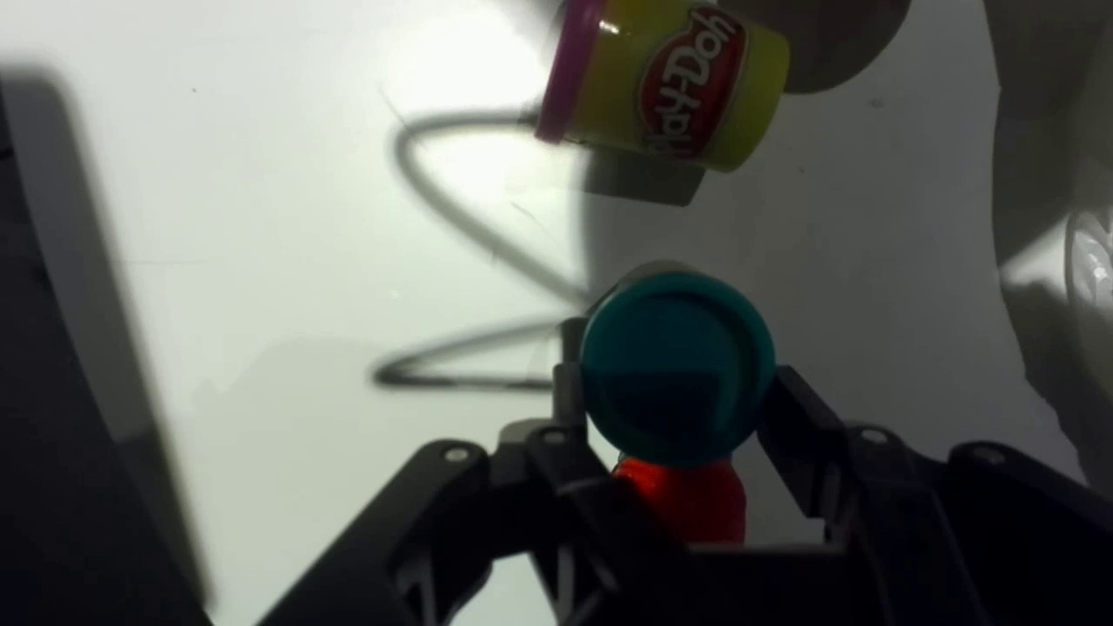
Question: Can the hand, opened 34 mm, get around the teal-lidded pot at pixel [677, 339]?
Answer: No

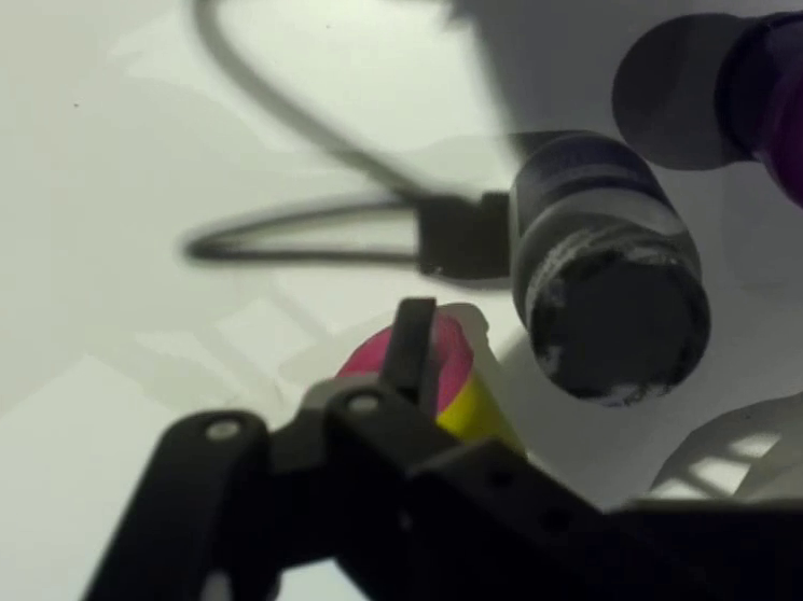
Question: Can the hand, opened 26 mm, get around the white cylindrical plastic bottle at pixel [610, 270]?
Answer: No

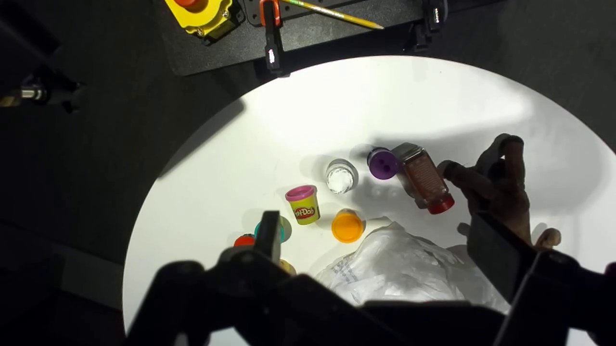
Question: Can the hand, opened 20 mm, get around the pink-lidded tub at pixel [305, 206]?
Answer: No

